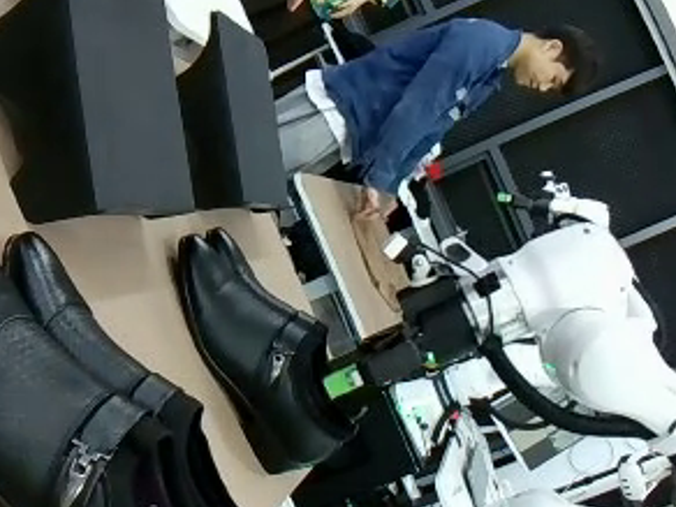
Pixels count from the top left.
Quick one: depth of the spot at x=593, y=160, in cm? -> 487.7 cm
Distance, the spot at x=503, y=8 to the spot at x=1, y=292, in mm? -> 4854 mm
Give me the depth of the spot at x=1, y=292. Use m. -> 0.479 m
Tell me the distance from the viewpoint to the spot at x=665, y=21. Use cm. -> 450.0 cm
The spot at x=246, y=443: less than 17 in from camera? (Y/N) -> N
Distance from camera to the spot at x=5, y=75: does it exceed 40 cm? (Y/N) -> Y
